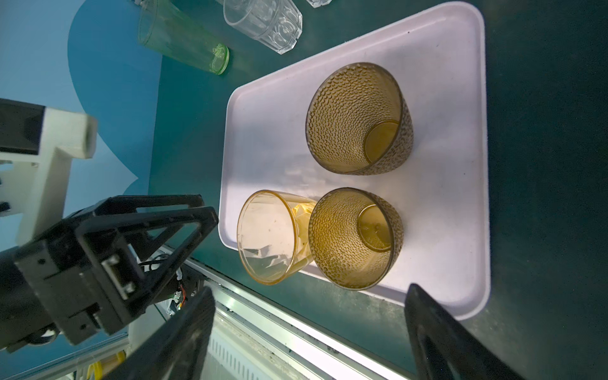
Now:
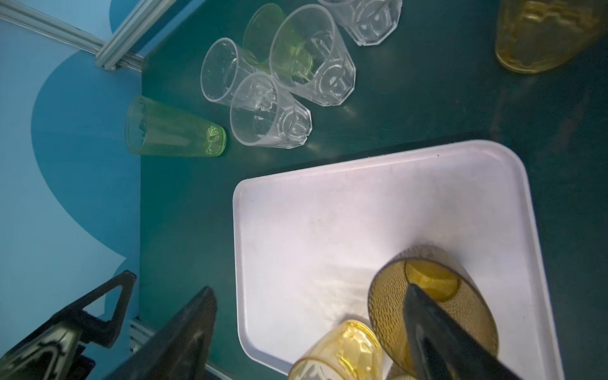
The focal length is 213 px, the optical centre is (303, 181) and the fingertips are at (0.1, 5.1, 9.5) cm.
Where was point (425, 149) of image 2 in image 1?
[396, 23]
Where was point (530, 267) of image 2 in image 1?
[476, 124]
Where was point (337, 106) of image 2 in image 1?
[326, 5]
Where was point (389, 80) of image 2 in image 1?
out of view
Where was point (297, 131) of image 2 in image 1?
[288, 31]
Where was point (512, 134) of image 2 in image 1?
out of view
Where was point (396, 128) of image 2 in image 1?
[374, 14]
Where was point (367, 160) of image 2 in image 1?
[344, 46]
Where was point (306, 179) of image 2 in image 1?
[290, 79]
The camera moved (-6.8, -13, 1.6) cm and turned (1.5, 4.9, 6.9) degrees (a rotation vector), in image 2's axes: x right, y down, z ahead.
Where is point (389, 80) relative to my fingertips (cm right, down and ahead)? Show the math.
Same point in image 1: out of view, so can't triangulate
Estimated depth ≈ 25.9 cm
Right of the camera ≈ 10.5 cm
Down from the camera ≈ -11.4 cm
From the fingertips = (right, down, depth) - fingertips = (10.5, -11.4, 25.9) - (0.1, 5.1, 9.5) = (10.4, -16.5, 16.4) cm
Between the fingers? no
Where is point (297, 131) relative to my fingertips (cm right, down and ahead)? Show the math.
Same point in image 1: (288, 31)
Lens distortion: small, but non-square pixels can throw off triangulation
Estimated depth ≈ 29.1 cm
Right of the camera ≈ -0.8 cm
Down from the camera ≈ -6.3 cm
From the fingertips = (right, down, depth) - fingertips = (-0.8, -6.3, 29.1) - (0.1, 5.1, 9.5) = (-0.9, -11.4, 19.6) cm
Between the fingers? no
